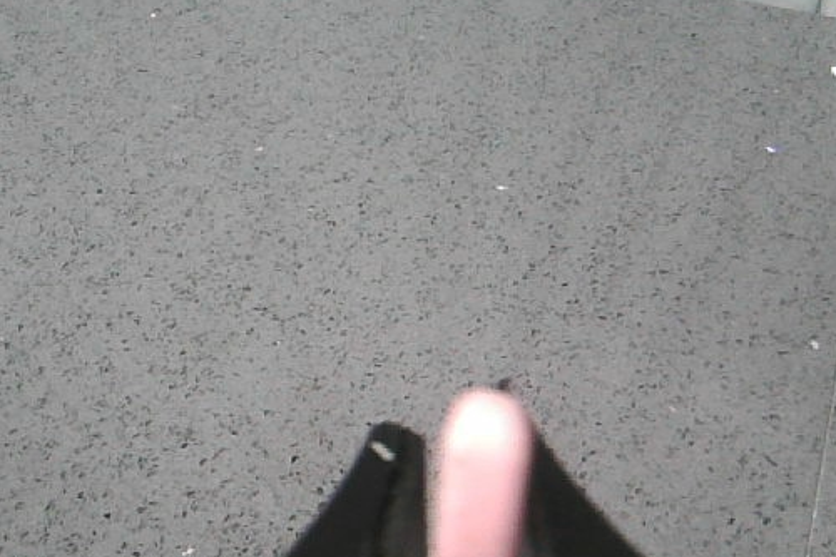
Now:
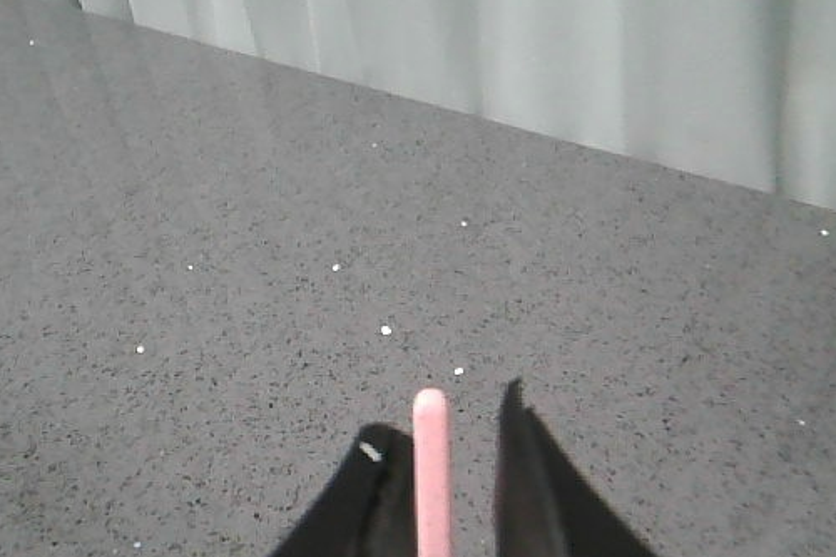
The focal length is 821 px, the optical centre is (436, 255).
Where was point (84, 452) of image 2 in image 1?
out of view
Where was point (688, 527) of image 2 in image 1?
[370, 306]
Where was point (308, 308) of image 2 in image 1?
out of view
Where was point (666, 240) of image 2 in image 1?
[379, 13]
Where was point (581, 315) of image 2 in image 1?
[279, 103]
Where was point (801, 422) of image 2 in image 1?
[497, 186]
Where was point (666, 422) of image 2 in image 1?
[359, 204]
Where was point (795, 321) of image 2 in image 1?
[503, 85]
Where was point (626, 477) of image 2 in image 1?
[311, 266]
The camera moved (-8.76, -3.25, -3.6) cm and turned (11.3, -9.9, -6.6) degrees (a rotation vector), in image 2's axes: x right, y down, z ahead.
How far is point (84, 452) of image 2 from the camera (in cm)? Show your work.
Same point in image 1: out of view, so can't triangulate
Depth ≈ 43.2 cm
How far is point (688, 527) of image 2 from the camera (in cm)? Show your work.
Same point in image 1: (370, 306)
Lens distortion: small
Corrected for the turn = (370, 306) rotated by (-11.3, 9.9, 6.6) degrees = (497, 473)
Shift in x = 497 - 688 = -191 px
Pixels from centre = 497 - 436 = 61 px
Depth = (focal length · move right - pixels from centre · move ahead) / shift = (821 · (-8.76) - 61 · (-3.6)) / (-191) = (-7191.96 - (-219.6)) / (-191) = -6972.36 / (-191) = 36.5 cm
